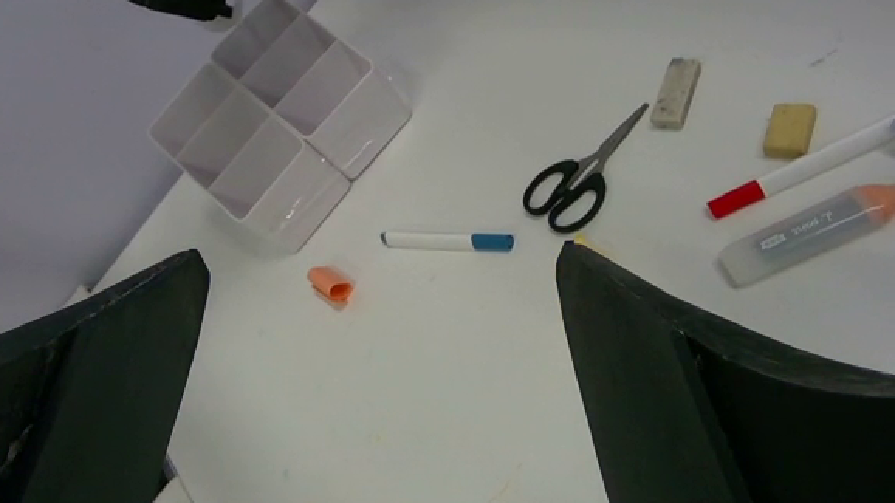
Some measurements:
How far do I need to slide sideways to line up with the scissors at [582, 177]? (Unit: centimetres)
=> It comes to 13.5 cm right.
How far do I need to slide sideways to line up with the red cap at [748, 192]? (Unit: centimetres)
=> It comes to 20.8 cm right.
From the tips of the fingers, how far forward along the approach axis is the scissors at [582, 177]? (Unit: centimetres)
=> 20.1 cm.
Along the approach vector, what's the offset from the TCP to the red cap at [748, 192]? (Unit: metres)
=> 0.141 m forward.
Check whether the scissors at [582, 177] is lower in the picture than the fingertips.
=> No.
